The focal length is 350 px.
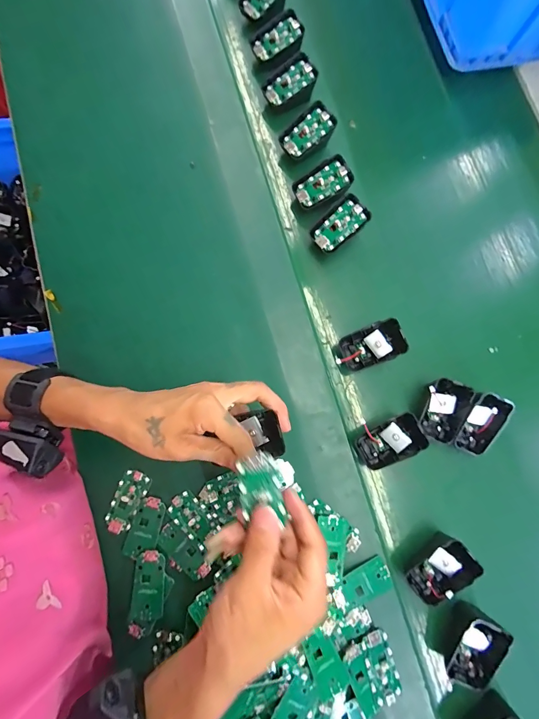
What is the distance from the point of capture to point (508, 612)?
517mm

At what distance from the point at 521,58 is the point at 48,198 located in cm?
68.1

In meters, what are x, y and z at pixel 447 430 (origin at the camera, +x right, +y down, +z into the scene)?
(0.200, 0.080, 0.391)

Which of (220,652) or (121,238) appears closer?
(220,652)

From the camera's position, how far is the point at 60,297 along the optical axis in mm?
410

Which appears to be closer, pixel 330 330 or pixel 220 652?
pixel 220 652

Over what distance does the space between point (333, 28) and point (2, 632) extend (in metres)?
0.92

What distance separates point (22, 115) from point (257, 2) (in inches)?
14.11

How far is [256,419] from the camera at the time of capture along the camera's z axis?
318 mm

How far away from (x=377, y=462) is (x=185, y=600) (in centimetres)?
24.7

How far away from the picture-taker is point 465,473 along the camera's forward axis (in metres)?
0.69

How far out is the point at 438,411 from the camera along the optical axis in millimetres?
394

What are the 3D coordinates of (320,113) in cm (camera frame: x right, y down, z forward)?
(6.4, -30.9, 43.6)

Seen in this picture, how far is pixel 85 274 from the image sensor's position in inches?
16.25

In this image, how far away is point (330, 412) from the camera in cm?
39.1

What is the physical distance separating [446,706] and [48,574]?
414 mm

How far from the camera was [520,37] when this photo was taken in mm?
464

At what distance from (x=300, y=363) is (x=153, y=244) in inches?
9.23

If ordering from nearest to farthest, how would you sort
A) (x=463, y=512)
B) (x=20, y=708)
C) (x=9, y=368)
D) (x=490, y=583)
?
(x=20, y=708)
(x=9, y=368)
(x=490, y=583)
(x=463, y=512)

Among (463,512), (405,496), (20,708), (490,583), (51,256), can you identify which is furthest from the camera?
(405,496)

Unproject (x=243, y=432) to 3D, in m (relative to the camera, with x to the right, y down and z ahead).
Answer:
(-0.021, 0.060, 0.281)

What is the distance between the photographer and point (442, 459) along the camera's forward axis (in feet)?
2.39

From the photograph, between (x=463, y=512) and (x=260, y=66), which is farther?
(x=463, y=512)
